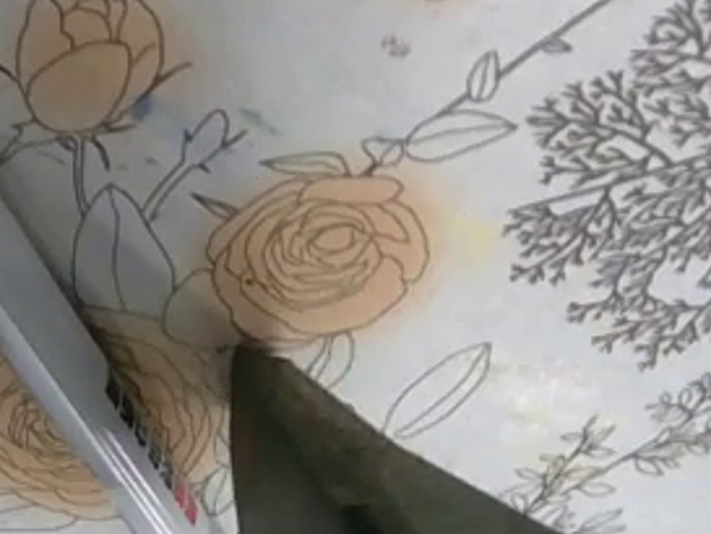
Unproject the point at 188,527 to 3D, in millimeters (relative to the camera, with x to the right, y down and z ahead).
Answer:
(-24, 38, 162)

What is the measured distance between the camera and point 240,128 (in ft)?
0.415

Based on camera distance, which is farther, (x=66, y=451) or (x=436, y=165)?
(x=66, y=451)

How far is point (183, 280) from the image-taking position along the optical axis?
0.139 metres

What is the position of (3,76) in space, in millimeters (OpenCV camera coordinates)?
(-38, -21, 116)

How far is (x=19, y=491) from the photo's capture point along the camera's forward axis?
6.31 inches

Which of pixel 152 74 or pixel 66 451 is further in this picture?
pixel 66 451

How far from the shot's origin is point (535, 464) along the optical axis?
0.173 meters

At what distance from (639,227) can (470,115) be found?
29mm

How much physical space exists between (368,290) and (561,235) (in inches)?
0.94

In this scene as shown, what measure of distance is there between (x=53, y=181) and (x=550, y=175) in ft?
0.190

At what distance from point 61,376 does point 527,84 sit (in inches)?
2.55

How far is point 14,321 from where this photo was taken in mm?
131

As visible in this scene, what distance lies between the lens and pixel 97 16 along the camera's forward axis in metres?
0.114

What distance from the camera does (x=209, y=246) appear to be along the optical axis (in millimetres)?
137

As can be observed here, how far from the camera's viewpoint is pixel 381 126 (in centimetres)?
13.0

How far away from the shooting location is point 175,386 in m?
0.151

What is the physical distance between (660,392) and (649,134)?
4.4 centimetres

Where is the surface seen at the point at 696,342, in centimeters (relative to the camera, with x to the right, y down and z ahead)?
(4.3, 1.0, 16.2)

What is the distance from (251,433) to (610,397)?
0.070 meters
